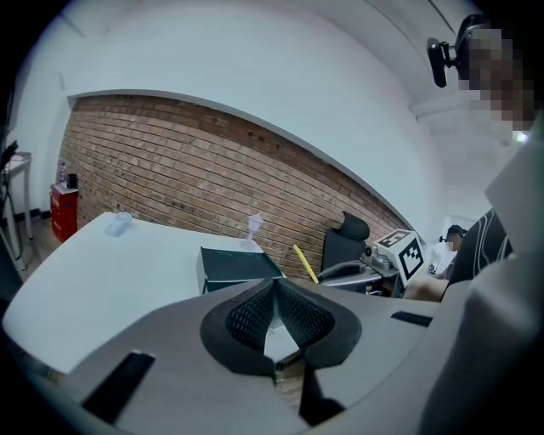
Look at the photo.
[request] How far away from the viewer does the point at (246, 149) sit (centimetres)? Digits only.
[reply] 72.9
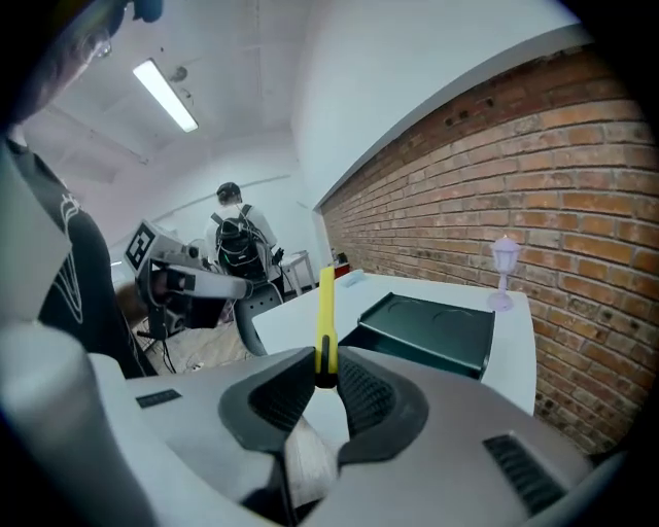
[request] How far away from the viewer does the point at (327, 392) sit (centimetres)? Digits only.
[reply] 22.9
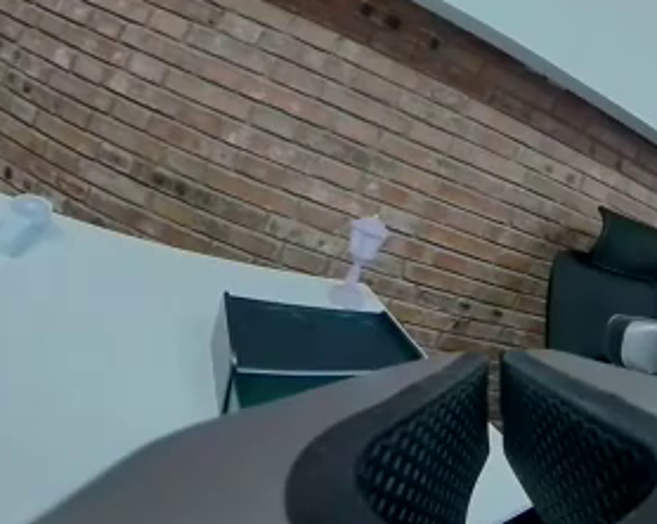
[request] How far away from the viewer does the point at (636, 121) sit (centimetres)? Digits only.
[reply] 65.3
